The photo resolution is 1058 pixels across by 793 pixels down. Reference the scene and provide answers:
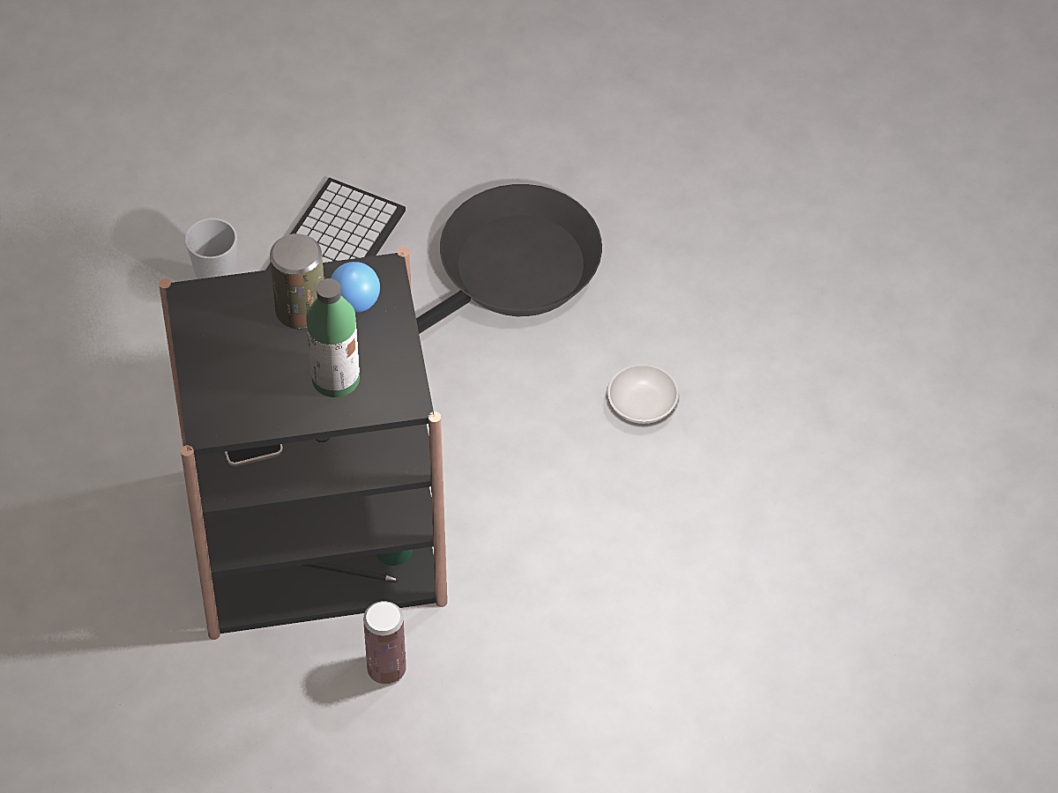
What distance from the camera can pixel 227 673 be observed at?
14.268 feet

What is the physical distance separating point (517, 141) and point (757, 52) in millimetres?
417

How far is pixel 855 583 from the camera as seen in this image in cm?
443.6

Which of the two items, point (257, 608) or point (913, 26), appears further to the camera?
point (913, 26)

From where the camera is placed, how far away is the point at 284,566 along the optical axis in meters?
4.278

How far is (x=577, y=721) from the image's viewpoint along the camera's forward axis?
4306 mm

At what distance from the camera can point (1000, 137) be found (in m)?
4.913

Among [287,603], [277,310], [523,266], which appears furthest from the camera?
[523,266]

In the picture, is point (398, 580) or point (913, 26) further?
point (913, 26)

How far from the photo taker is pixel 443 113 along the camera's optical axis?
494.0 cm

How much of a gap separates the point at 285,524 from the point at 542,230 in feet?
2.415

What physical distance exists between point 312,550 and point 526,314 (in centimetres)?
59.4

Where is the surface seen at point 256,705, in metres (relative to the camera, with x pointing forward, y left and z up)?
(4.320, 0.368, -0.416)

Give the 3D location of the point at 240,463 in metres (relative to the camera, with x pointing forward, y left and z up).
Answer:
(4.183, 0.377, -0.087)

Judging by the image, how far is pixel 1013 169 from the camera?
4.875 metres

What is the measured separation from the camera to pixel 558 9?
5.068 metres

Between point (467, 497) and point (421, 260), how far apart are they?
17.03 inches

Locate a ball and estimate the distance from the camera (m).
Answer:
(358,285), 4.109 m
